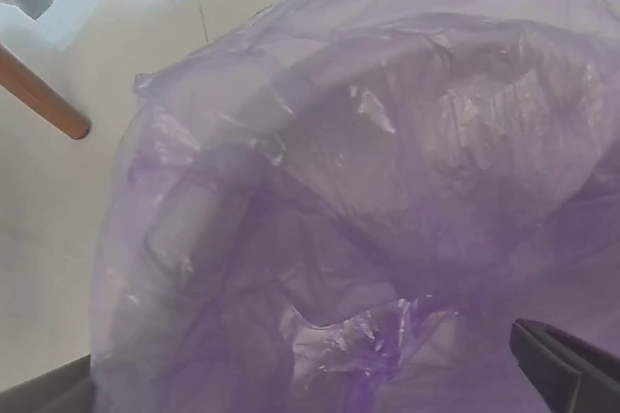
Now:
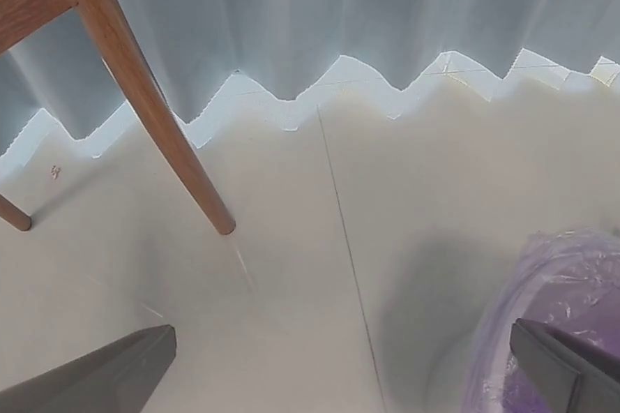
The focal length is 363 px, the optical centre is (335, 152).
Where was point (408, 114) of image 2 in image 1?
out of view
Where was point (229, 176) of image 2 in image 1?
[87, 69]
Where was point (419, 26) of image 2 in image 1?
out of view
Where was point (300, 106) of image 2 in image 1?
out of view
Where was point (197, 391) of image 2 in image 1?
[63, 335]
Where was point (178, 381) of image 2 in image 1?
[42, 325]
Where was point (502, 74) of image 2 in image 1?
out of view
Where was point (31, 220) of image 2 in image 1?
out of view
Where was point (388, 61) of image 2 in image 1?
out of view
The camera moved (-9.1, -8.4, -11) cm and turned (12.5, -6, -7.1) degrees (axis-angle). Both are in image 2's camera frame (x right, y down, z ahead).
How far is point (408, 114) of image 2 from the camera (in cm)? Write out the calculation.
In image 1: out of view, so can't triangulate
Depth by eye ~ 63.9 cm
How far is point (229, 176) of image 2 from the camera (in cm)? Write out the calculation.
In image 1: (87, 69)
Lens distortion: too large to triangulate
Depth by eye ~ 54.8 cm
